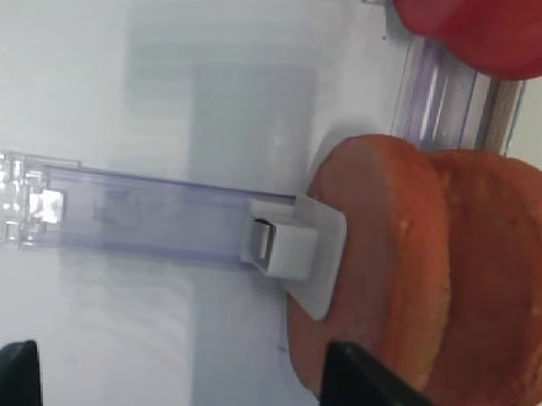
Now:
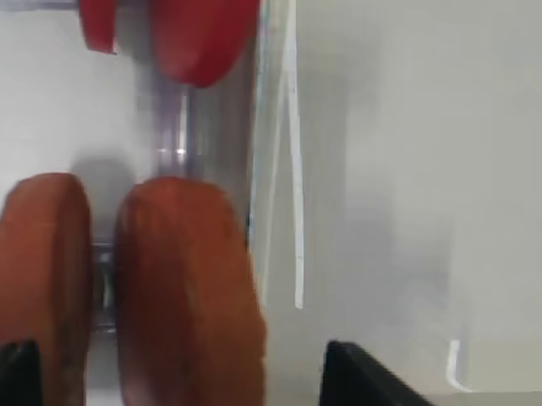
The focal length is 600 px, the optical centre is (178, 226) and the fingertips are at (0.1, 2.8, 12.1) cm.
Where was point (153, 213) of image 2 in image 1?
[482, 177]
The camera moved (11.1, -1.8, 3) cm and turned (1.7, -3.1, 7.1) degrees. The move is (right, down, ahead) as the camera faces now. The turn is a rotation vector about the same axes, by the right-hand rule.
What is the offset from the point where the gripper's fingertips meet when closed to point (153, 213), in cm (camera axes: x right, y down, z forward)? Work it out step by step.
Same point in image 1: (482, 177)
Lens distortion: small
Corrected for the turn = (482, 177) rotated by (-1.7, 3.1, -7.1) degrees = (515, 153)
Disparity in x = 515 - 153 = 362 px
Pixels from centre = 515 - 178 = 337 px
Depth = (focal length * move right - pixels from centre * move ahead) / disparity = (600 * 11.1 - 337 * 3) / 362 = (6660 - 1011) / 362 = 5649 / 362 = 15.6 cm
Right of the camera = (x - centre x) * depth / focal length = (153 - 178) * 15.6 / 600 = -0.7 cm
Down from the camera = (y - centre y) * depth / focal length = (213 - 226) * 15.6 / 600 = -0.3 cm
From the fingertips = (right, down, depth) - fingertips = (-0.7, -0.3, 15.6) - (0.1, 2.8, 12.1) = (-0.8, -3.1, 3.5) cm
Between the fingers? no
